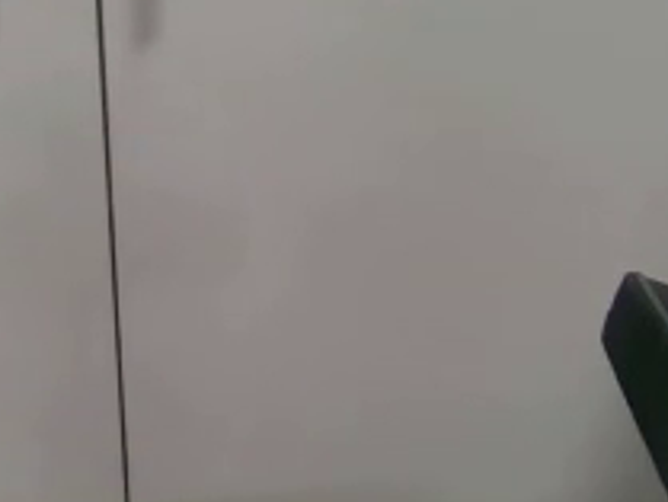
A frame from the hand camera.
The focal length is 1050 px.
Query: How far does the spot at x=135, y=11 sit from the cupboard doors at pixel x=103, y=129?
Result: It comes to 6.7cm.
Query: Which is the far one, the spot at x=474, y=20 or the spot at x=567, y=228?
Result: The spot at x=567, y=228 sits farther back.
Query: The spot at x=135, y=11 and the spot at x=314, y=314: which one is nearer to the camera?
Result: The spot at x=135, y=11 is closest.
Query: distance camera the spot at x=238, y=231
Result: Close to 59.1cm.
